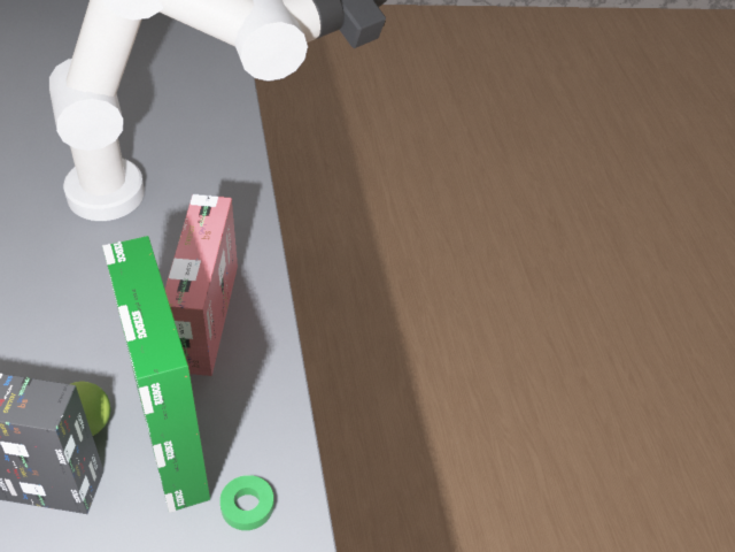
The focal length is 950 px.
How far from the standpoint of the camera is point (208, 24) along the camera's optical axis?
1292 mm

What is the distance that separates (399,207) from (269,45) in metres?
1.446

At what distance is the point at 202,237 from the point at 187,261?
0.156 feet

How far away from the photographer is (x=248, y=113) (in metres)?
1.709

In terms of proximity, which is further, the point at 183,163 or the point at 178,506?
the point at 183,163

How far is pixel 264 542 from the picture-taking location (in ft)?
3.840

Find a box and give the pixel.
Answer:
[203, 280]

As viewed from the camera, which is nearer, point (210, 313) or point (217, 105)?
point (210, 313)

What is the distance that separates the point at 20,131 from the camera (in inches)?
64.91

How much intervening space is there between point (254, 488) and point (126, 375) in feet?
0.868

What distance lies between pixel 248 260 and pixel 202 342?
237 mm

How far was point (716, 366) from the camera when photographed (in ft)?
7.848

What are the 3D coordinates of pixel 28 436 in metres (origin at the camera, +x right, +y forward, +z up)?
(-0.378, 1.055, -0.179)

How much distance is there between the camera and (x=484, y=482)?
214.6 centimetres

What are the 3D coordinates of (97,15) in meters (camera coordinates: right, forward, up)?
(-0.368, 1.289, 0.354)

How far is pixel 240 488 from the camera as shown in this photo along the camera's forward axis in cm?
119.6

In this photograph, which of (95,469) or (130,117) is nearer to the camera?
(95,469)

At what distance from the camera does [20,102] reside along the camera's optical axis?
1699mm
